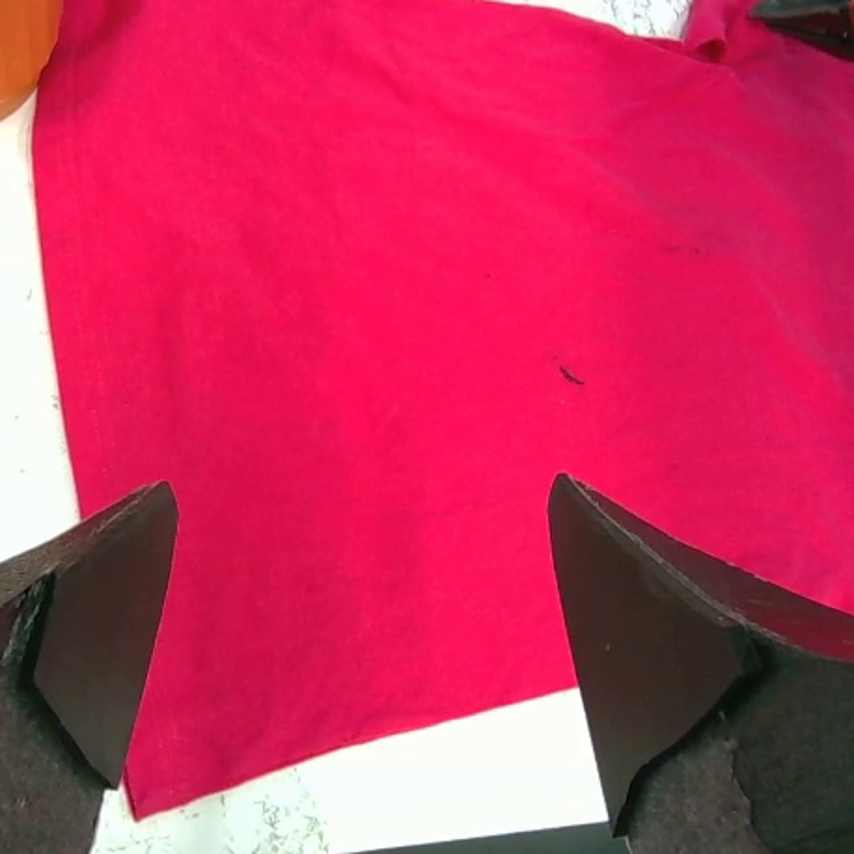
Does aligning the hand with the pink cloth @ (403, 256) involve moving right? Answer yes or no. yes
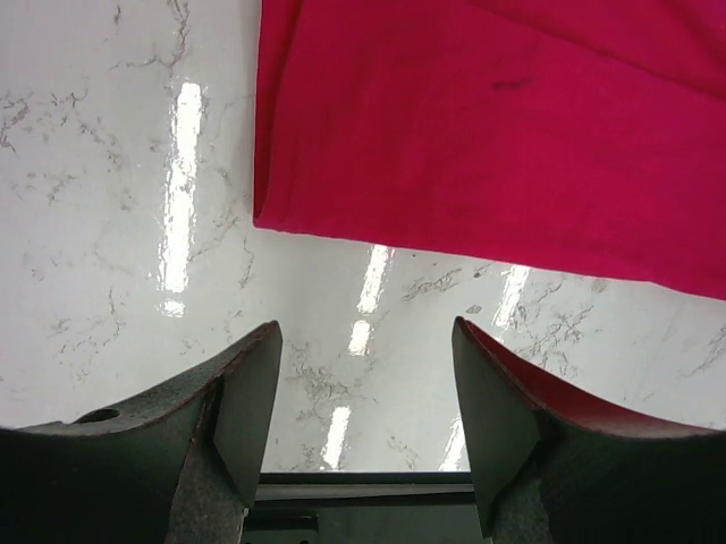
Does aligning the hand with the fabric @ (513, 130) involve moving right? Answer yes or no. yes
